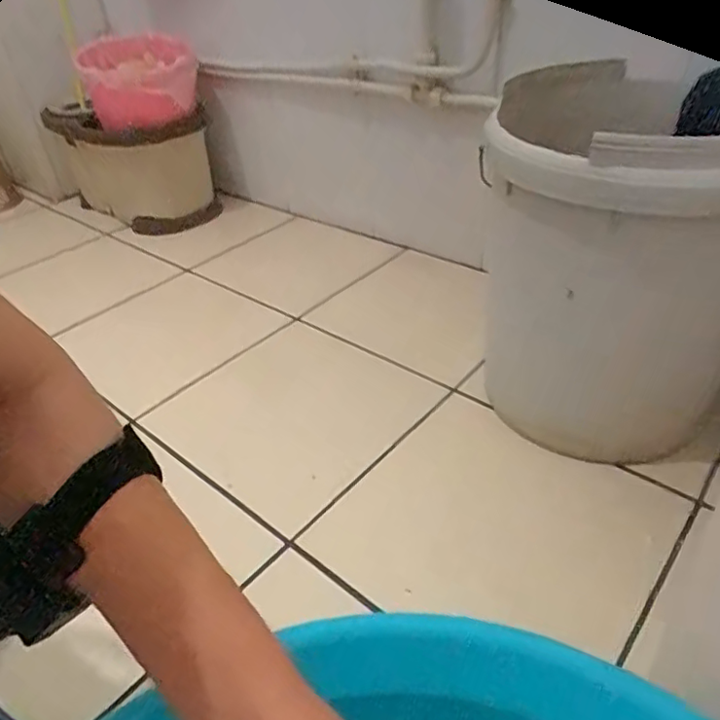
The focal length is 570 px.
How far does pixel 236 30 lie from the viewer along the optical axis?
48.12 inches

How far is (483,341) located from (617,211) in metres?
0.740

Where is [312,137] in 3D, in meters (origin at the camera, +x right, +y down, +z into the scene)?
(-0.102, -0.480, 1.231)

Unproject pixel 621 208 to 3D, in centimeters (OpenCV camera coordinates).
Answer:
(21.6, -12.5, 47.1)

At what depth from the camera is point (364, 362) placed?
35.17 inches

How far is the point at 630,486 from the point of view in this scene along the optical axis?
2.102 ft

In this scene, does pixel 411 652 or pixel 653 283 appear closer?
pixel 411 652

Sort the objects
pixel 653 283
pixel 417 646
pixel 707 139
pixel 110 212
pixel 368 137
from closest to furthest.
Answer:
1. pixel 417 646
2. pixel 707 139
3. pixel 653 283
4. pixel 368 137
5. pixel 110 212

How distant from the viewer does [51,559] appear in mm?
282

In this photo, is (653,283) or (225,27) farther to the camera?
(225,27)

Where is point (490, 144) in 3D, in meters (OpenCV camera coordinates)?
(0.125, -0.207, 0.547)

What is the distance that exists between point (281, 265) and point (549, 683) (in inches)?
49.57

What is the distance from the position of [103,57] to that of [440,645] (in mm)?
1276

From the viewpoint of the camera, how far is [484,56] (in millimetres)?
831

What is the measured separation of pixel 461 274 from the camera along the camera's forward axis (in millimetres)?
1148

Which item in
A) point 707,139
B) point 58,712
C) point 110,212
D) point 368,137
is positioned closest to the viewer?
point 707,139

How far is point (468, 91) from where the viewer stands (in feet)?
3.042

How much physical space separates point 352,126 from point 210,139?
0.462 metres

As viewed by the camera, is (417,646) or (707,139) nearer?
(417,646)

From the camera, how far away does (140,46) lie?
123.3cm

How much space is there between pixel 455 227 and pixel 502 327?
0.737ft

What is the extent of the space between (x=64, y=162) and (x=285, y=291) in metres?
0.614

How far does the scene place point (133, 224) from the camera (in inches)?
54.81
